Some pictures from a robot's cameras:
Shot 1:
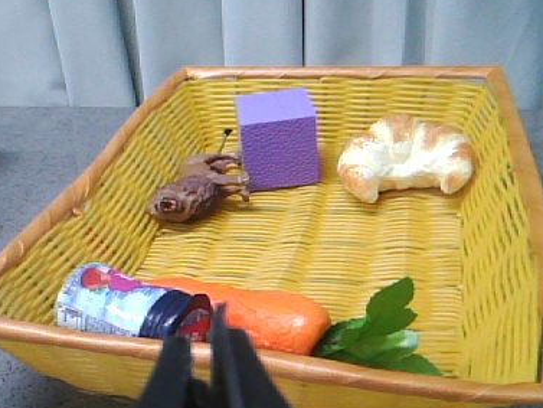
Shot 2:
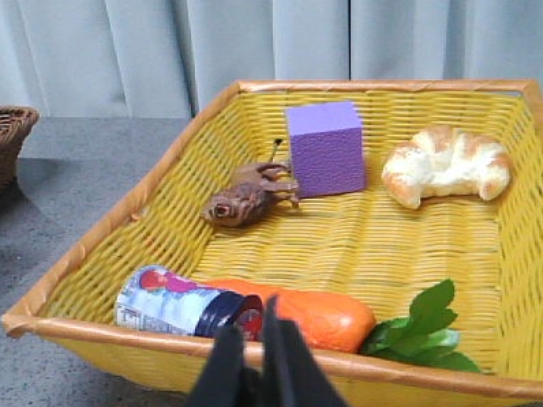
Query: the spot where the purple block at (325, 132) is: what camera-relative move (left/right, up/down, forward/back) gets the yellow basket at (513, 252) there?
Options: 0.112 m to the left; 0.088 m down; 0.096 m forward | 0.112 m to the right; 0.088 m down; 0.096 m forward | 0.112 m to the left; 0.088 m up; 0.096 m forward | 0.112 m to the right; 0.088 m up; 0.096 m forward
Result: 0.112 m to the left; 0.088 m up; 0.096 m forward
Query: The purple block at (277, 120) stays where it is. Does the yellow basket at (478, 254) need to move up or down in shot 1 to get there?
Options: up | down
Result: up
